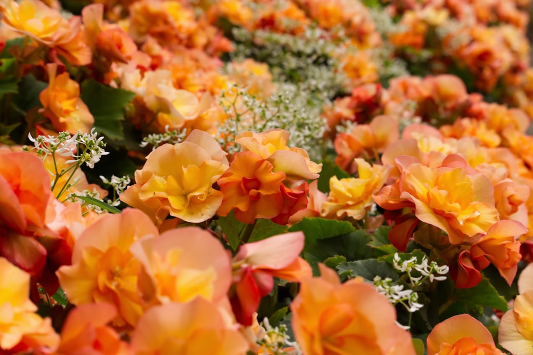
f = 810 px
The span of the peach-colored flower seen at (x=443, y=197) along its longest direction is 7.6 centimeters.
